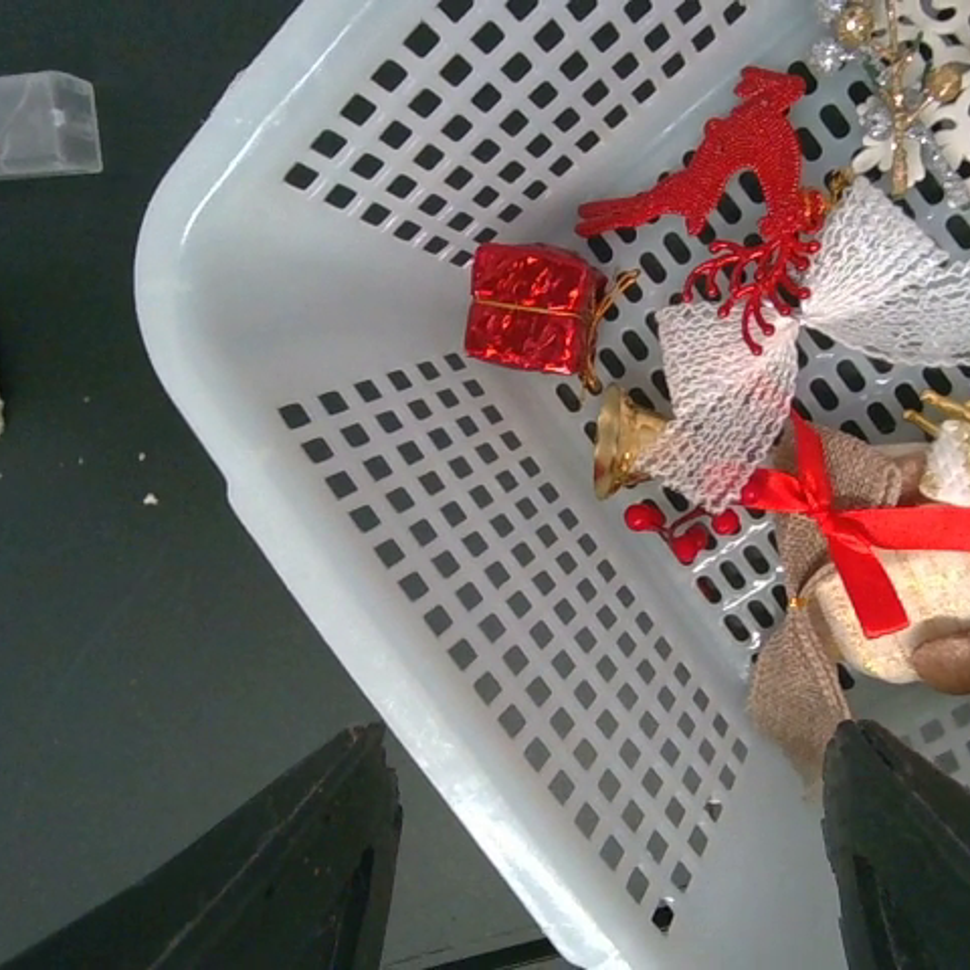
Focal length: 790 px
- Spin the picture a full turn in its own plane. Which side of the red present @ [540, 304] is the red glitter reindeer on then, right or left?
- Right
- If the image is given a quarter turn counterclockwise, would the red glitter reindeer end up above or below the red present?
- Above
- A scanner reads this picture one horizontal line at a time, beginning with the bottom line. Which of the red glitter reindeer or the red present does it reach first?
- The red present
